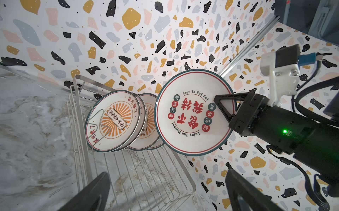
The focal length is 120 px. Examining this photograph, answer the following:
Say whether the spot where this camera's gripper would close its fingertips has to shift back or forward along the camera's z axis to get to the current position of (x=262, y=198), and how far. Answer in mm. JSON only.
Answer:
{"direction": "back", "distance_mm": 31}

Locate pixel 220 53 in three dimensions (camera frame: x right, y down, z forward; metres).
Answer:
(0.322, -0.323, 0.725)

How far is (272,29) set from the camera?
2.385 ft

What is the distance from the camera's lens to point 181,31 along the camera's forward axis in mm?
520

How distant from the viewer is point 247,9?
611 mm

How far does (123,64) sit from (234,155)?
0.709 metres

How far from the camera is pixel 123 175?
1.151ft

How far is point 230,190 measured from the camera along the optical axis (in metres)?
0.087

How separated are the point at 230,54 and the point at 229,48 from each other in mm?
64

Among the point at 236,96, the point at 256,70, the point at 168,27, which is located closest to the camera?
the point at 236,96

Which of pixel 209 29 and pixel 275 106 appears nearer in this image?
pixel 275 106

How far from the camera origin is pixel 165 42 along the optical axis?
1.706 feet

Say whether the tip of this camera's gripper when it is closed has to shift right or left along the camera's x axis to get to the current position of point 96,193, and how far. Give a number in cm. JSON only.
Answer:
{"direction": "left", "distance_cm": 4.6}

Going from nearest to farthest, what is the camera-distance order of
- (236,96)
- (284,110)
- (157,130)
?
(284,110), (236,96), (157,130)

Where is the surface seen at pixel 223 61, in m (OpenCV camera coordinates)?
(0.374, -0.305, 0.787)

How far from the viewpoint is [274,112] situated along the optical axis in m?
0.177

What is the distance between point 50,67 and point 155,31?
1.243ft

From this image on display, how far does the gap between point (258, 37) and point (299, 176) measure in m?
0.732

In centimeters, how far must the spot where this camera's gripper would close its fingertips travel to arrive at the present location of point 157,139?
28.9

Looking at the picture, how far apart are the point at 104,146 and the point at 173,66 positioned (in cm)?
48.1

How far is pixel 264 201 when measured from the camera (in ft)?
0.205

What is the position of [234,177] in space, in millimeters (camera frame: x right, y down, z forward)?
(47, 44, 83)

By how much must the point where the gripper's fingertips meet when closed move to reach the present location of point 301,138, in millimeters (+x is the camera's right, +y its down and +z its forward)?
(172, -15, 56)

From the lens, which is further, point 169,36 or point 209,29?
point 209,29

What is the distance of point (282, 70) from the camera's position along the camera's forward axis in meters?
0.183

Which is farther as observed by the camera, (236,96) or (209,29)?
(209,29)

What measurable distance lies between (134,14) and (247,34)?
0.705 m
